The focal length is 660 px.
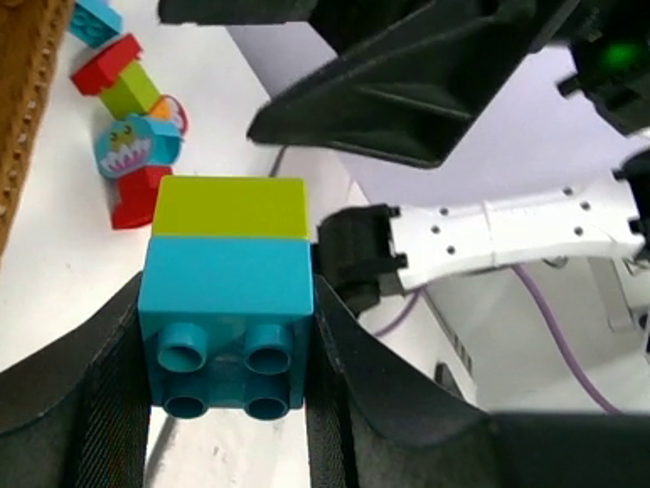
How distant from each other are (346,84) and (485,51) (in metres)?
0.051

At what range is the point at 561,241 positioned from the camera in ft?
1.800

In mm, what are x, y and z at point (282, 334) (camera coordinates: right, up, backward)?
(-8, -16, -116)

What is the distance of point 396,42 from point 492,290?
3.145ft

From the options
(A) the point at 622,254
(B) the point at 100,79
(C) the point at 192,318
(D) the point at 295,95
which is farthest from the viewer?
(A) the point at 622,254

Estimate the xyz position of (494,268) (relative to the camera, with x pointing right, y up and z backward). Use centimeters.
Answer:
(14.0, -2.0, -56.9)

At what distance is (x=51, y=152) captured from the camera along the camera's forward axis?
18.23 inches

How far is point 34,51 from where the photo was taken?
1.303 ft

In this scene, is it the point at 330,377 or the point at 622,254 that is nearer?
the point at 330,377

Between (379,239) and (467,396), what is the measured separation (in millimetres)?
658

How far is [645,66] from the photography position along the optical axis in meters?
0.311

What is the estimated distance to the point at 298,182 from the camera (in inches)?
5.55

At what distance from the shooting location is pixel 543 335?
1.171 metres

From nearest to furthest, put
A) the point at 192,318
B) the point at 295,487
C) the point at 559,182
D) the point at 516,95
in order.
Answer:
the point at 192,318
the point at 295,487
the point at 516,95
the point at 559,182

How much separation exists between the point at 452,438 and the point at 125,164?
47.9cm

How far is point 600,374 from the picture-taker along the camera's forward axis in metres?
1.194

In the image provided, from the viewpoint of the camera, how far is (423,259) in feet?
1.849

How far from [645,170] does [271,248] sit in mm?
498

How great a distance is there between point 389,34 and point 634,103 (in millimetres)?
185

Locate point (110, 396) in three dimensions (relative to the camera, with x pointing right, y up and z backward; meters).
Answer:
(-0.031, -0.022, -0.093)

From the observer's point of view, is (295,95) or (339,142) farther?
(339,142)

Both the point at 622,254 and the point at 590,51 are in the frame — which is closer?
the point at 590,51

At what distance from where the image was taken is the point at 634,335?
38.00 inches
